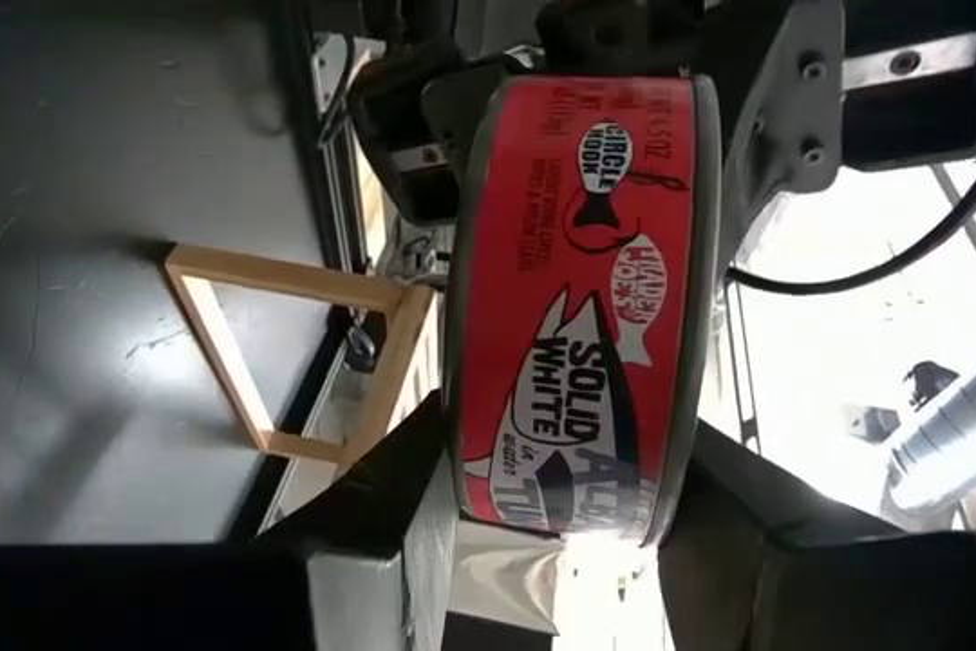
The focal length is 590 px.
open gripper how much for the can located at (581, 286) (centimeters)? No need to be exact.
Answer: 4 cm
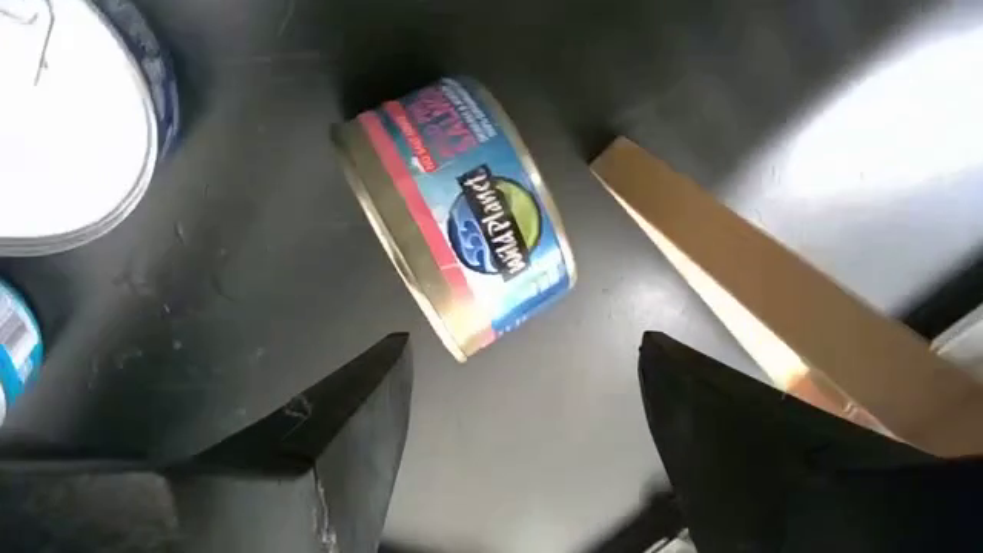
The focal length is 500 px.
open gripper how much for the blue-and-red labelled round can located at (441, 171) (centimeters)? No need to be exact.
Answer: 4 cm
